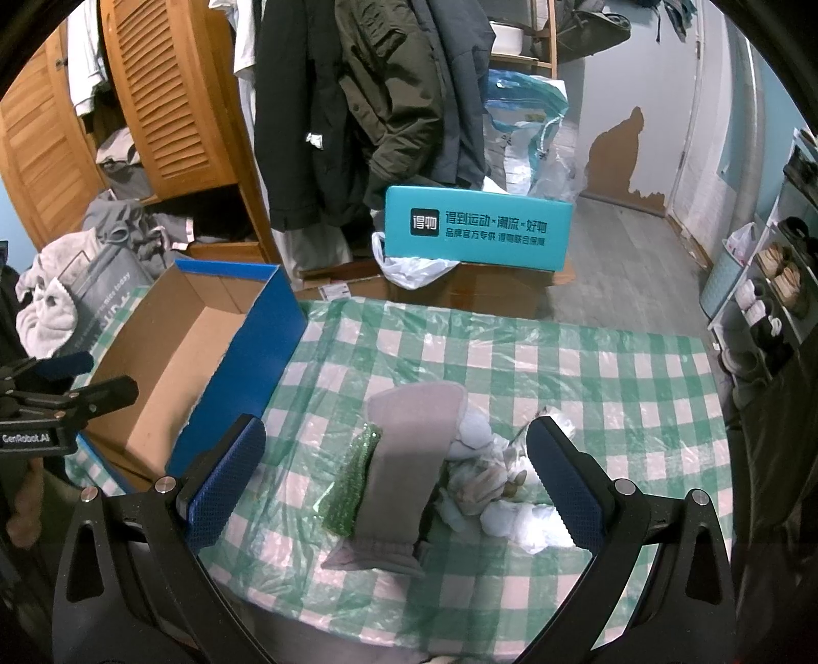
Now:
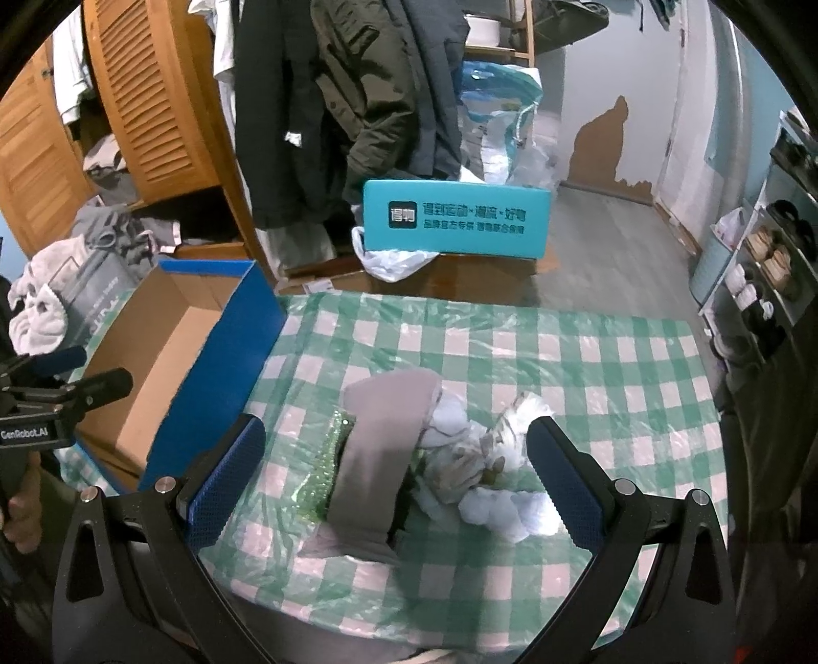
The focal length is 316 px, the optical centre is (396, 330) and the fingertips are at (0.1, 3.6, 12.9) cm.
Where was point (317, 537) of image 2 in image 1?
[342, 549]
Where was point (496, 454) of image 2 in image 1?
[519, 467]
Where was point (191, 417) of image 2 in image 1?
[212, 422]
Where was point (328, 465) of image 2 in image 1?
[356, 478]
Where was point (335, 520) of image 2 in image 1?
[362, 533]
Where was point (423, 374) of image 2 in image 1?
[449, 386]
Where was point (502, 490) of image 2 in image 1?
[523, 503]
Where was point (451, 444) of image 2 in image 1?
[475, 457]
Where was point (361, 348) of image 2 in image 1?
[384, 357]
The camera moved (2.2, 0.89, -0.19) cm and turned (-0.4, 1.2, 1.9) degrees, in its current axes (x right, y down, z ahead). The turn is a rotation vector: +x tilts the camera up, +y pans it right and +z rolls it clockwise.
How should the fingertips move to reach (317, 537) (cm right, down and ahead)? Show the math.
Match in image 1: (342, 549)
Lens distortion: too large to triangulate
Estimated depth ≈ 20.8 cm
Right of the camera ≈ -6.3 cm
Down from the camera ≈ 16.6 cm
From the fingertips = (right, down, depth) − fingertips = (-6.3, 16.6, 20.8) − (0.1, 3.6, 12.9) = (-6.4, 13.0, 7.9) cm
Between the fingers? no
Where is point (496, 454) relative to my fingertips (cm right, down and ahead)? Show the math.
Match in image 1: (519, 467)
Lens distortion: too large to triangulate
Estimated depth ≈ 26.9 cm
Right of the camera ≈ 9.4 cm
Down from the camera ≈ 11.6 cm
From the fingertips = (right, down, depth) − fingertips = (9.4, 11.6, 26.9) − (0.1, 3.6, 12.9) = (9.3, 8.0, 14.0) cm
Between the fingers? no
